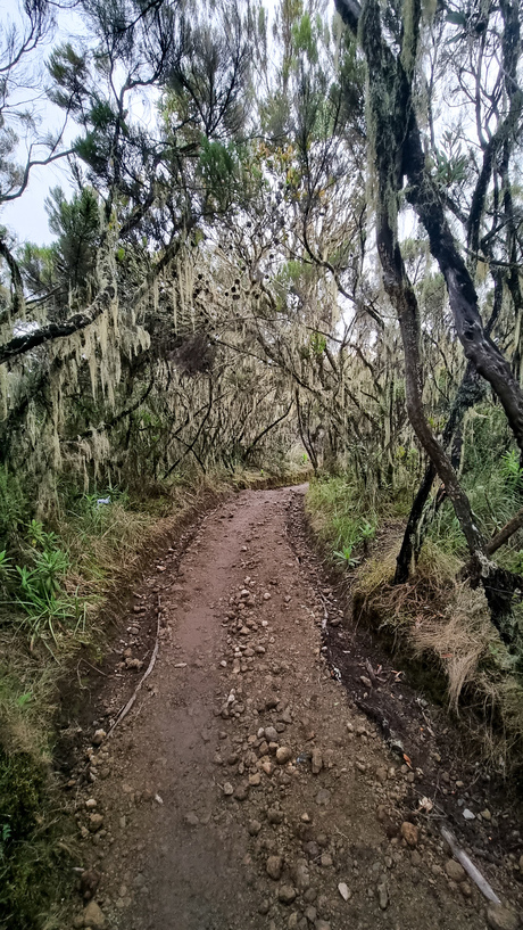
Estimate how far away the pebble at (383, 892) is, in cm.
145.1
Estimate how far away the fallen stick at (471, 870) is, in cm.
152.1
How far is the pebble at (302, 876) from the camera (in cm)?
152.7
